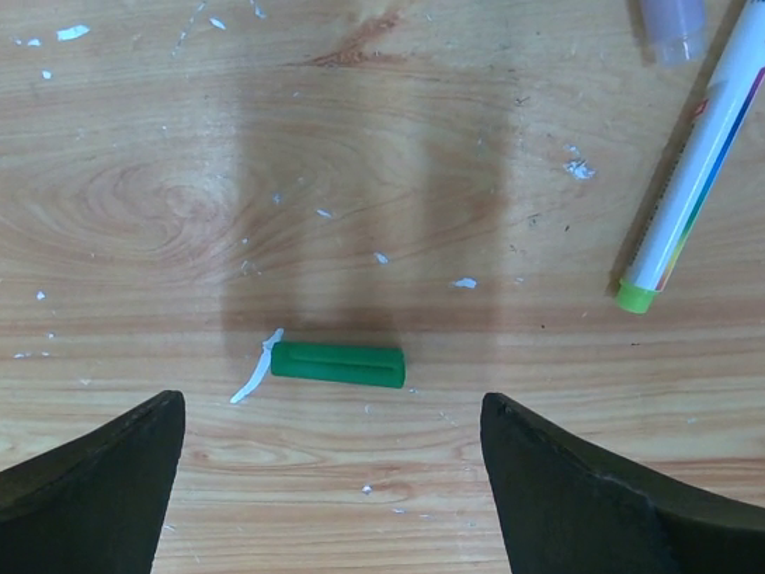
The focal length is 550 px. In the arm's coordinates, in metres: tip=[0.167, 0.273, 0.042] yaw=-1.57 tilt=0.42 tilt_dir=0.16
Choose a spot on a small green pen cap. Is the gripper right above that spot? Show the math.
Small green pen cap: at (369, 365)
Going straight down, the gripper lands at: (319, 368)
Offset right in the picture ≈ 0.015 m
Offset up in the picture ≈ 0.001 m
Picture right, in the arm's axes = (cos(yaw), sin(yaw)) = (cos(-1.57), sin(-1.57)) = (0.001, -1.000)
Picture up, in the arm's axes = (-sin(yaw), cos(yaw)) = (1.000, 0.001)
Move = offset right × picture right + offset up × picture up = 0.015 × (0.001, -1.000) + 0.001 × (1.000, 0.001) = (0.001, -0.015) m
Target = tip + move = (0.167, 0.273) + (0.001, -0.015) = (0.168, 0.258) m
Distance to move = √(0.001² + (-0.015)²) = 0.015 m
Lined up (within 0.02 m)? 0.015 < 0.02, so yes
